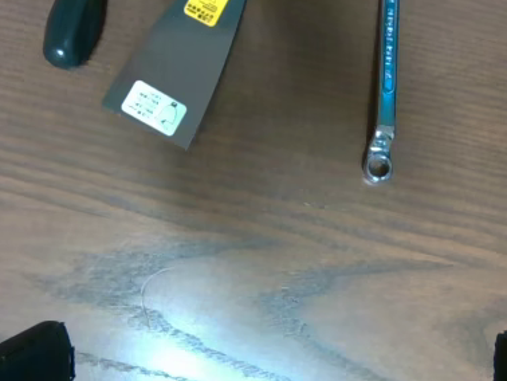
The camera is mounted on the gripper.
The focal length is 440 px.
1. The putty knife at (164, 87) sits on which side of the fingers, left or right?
Left
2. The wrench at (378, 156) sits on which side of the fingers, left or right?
Right
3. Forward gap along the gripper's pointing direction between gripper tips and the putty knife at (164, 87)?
15.8 cm
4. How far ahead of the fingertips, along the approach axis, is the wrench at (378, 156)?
15.3 cm
